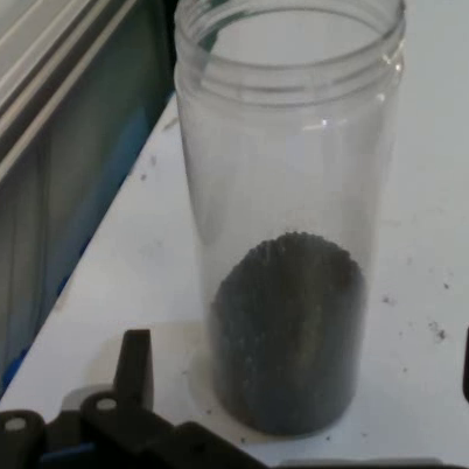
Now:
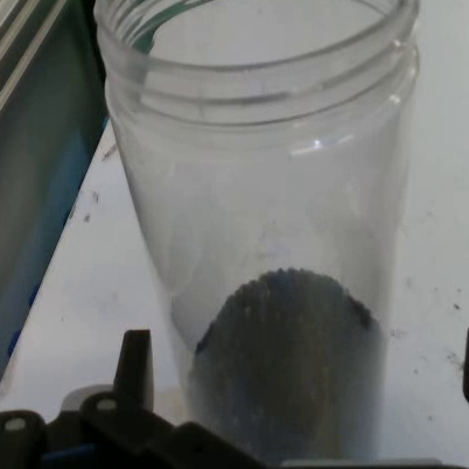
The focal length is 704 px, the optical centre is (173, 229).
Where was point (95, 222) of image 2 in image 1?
[150, 181]
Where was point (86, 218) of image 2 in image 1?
[143, 177]
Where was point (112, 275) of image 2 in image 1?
[159, 227]
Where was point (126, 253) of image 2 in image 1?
[173, 210]
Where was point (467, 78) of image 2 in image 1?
out of view
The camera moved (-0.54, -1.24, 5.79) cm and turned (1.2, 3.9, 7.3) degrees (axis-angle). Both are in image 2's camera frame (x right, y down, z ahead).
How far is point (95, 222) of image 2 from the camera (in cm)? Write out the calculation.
Match in image 1: (150, 181)
Lens distortion: small
Without the rotation = (150, 181) rotated by (-1.2, -3.9, -7.3) degrees = (97, 202)
Parallax in y = 202 − 222 = -20 px
Pixels from centre = 202 − 229 = -27 px
Depth = (focal length × move down − pixels from centre × move ahead) / parallax = (704 × (-1.24) − (-27) × 5.79) / (-20) = (-872.96 − (-156.33)) / (-20) = -716.63 / (-20) = 35.8 cm
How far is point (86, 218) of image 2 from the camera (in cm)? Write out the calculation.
Match in image 1: (143, 177)
Lens distortion: small
Without the rotation = (143, 177) rotated by (-1.2, -3.9, -7.3) degrees = (90, 199)
Parallax in y = 199 − 218 = -19 px
Pixels from centre = 199 − 229 = -30 px
Depth = (focal length × move down − pixels from centre × move ahead) / parallax = (704 × (-1.24) − (-30) × 5.79) / (-19) = (-872.96 − (-173.7)) / (-19) = -699.26 / (-19) = 36.8 cm
